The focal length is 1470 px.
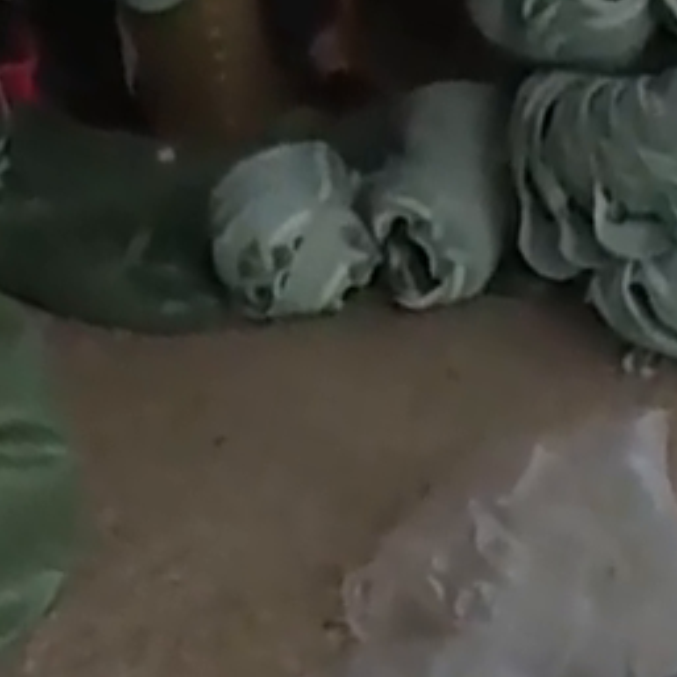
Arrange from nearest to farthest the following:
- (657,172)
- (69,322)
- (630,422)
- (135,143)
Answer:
(630,422) → (657,172) → (69,322) → (135,143)

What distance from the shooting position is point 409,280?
168.5 cm

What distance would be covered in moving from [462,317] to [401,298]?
2.94 inches

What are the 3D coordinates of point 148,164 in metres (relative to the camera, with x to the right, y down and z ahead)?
(-0.266, -0.243, 2.175)

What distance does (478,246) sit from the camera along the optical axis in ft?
5.513

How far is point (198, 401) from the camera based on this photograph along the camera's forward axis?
5.312ft

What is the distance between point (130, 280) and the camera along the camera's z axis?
180.2 centimetres

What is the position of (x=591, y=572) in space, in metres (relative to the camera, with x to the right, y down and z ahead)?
(0.204, 0.188, 1.161)

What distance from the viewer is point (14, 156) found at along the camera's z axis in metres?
2.232

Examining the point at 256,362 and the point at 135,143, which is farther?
the point at 135,143

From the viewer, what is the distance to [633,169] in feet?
5.131

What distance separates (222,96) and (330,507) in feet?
3.062

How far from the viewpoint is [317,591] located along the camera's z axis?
4.228 feet

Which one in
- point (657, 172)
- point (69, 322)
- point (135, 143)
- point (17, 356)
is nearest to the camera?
point (17, 356)

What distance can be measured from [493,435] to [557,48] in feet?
1.427

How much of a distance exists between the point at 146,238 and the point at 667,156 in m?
0.642

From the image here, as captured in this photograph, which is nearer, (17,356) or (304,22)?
(17,356)

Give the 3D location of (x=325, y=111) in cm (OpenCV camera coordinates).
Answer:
(-1.7, -34.0, 229.5)

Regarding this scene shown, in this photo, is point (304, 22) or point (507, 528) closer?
point (507, 528)

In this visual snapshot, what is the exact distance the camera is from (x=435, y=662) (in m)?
1.177

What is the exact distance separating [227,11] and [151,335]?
0.576 metres

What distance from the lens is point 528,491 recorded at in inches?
47.08

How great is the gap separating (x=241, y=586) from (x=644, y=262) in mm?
576
